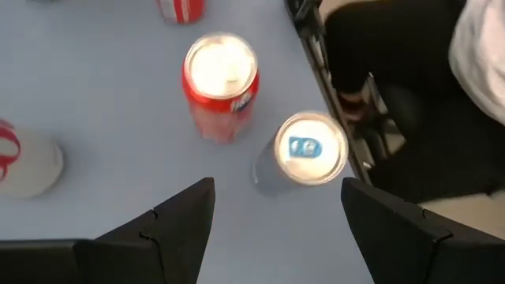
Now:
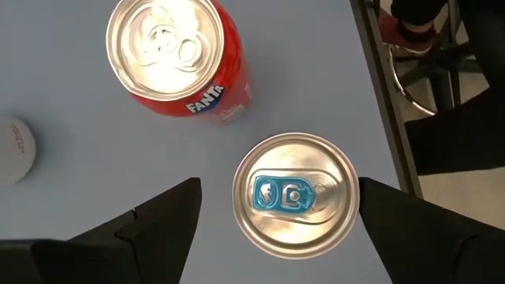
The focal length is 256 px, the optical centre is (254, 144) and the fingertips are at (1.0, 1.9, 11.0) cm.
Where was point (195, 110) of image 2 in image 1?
[233, 109]
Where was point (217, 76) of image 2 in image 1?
[250, 88]
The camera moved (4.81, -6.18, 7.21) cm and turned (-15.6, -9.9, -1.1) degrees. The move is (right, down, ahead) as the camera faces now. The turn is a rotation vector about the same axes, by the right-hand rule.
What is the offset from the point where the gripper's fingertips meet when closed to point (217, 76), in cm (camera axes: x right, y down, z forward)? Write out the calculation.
Same point in image 1: (250, 88)
Lens distortion: small
Without the rotation = (250, 88) rotated by (15.6, 9.9, 1.1) degrees = (299, 7)
Disparity in x = 299 − 217 = 82 px
Pixels from centre = 299 − 254 = 45 px
Depth = (focal length × move right − pixels from centre × move ahead) / disparity = (256 × 4.81 − 45 × 7.21) / 82 = (1231.36 − 324.45) / 82 = 906.91 / 82 = 11.1 cm
Right of the camera = (x − centre x) × depth / focal length = (217 − 254) × 11.1 / 256 = -1.6 cm
Down from the camera = (y − centre y) × depth / focal length = (76 − 144) × 11.1 / 256 = -2.9 cm
Offset = (right, down, depth) − fingertips = (-1.6, -2.9, 11.1) − (1.0, 1.9, 11.0) = (-2.6, -4.8, 0.1) cm
Between the fingers? no
